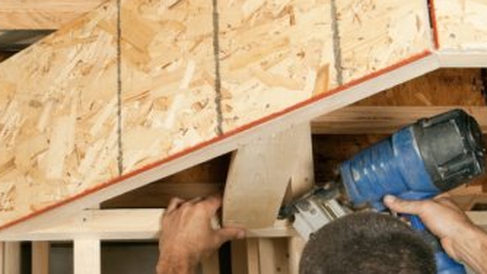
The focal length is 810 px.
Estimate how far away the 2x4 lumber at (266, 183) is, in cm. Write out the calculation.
Edges: (306, 123), (249, 231)
Physical size ≈ 23.6 cm
Size in pixels = √((306 − 249)² + (231 − 123)²) = 122 px
Distance from the camera = focal length × physical size ÷ size in pixels = 810 × 23.6 ÷ 122 = 156.7 cm
